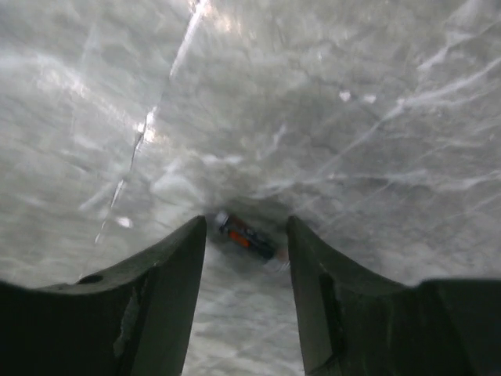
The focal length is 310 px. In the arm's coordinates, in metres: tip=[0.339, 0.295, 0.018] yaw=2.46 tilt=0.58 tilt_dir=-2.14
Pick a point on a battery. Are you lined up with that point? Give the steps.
Battery: pixel (245, 234)
Going straight down, the gripper lands at: (245, 222)
Gap right in the picture ≈ 0.000 m
Gap up in the picture ≈ -0.006 m
Picture right, in the arm's axes = (cos(yaw), sin(yaw)) = (cos(2.46), sin(2.46)) = (-0.777, 0.630)
Picture up, in the arm's axes = (-sin(yaw), cos(yaw)) = (-0.630, -0.777)
Move = gap right * picture right + gap up * picture up = 0.000 * (-0.777, 0.630) + (-0.006) * (-0.630, -0.777) = (0.004, 0.005) m
New position = tip + move = (0.339, 0.295) + (0.004, 0.005) = (0.343, 0.300) m
Distance to move = sqrt(0.004^2 + 0.005^2) = 0.006 m
Lined up (within 0.02 m)? 0.006 < 0.02, so yes
